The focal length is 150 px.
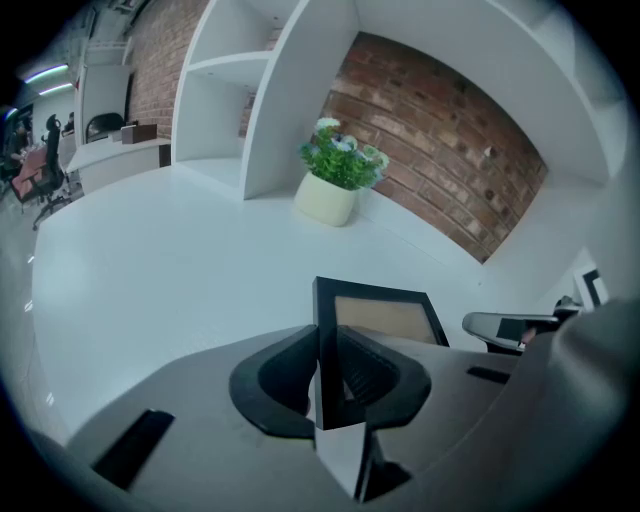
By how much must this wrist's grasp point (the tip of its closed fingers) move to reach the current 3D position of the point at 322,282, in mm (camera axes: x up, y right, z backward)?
(28, -8, -27)

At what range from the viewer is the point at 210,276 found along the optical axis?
0.135m

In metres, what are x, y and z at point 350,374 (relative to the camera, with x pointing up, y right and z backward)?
(-0.087, 0.020, -0.091)

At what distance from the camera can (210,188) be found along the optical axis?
245mm

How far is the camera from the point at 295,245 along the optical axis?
21.7 cm

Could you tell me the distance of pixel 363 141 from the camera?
38.0 centimetres

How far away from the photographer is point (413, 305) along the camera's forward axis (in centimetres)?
15.4

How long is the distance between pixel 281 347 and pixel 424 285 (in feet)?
0.985

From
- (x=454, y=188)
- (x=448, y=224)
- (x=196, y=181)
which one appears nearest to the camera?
(x=196, y=181)

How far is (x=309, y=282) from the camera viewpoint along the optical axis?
178 millimetres

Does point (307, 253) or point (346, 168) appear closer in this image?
point (307, 253)

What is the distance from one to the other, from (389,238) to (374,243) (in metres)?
0.087

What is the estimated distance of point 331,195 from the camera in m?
0.272

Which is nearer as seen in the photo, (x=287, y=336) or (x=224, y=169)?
(x=287, y=336)

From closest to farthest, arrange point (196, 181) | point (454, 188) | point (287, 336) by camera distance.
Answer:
point (287, 336) < point (196, 181) < point (454, 188)

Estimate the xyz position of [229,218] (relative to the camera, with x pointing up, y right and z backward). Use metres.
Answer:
(0.056, -0.143, -0.205)

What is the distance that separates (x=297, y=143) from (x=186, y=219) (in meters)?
0.288

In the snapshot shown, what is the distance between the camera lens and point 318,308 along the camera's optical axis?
125 mm

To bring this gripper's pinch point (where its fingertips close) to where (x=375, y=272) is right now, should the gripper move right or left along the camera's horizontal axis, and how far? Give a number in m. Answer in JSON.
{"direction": "right", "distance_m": 0.078}

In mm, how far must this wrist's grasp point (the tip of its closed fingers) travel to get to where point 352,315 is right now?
28

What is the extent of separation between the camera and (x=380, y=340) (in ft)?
0.276

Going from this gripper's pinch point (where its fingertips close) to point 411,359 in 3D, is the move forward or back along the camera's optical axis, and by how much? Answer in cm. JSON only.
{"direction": "back", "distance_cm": 5.3}

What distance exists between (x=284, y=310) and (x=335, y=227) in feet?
0.675

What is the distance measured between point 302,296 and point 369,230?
262 mm

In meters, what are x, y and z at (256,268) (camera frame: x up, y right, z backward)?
(-0.015, -0.076, -0.164)

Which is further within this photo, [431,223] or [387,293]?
[431,223]

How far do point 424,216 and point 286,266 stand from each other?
47.8 cm
